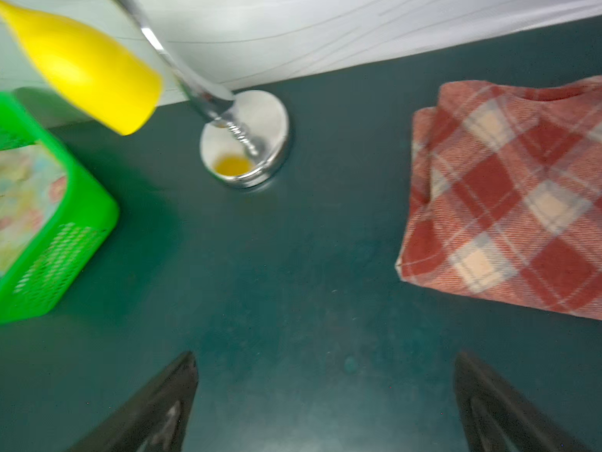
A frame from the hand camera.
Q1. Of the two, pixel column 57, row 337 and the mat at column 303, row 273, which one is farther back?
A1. Pixel column 57, row 337 is the more distant one.

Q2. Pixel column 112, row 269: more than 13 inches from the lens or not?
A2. Yep.

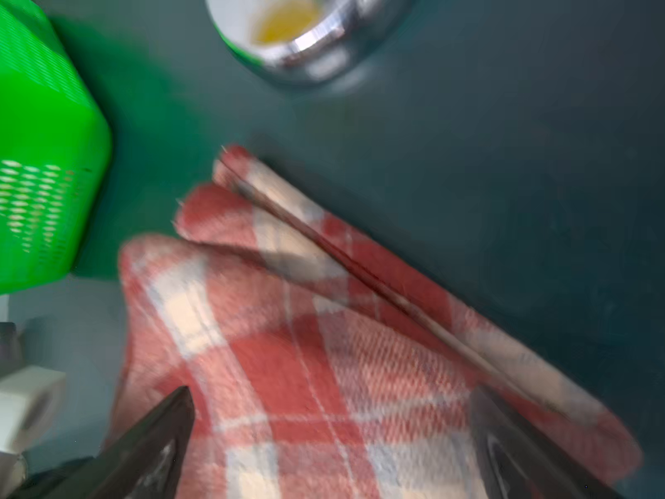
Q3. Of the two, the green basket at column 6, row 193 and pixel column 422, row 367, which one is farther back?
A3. The green basket at column 6, row 193 is the more distant one.

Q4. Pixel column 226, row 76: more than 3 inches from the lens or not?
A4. Yep.

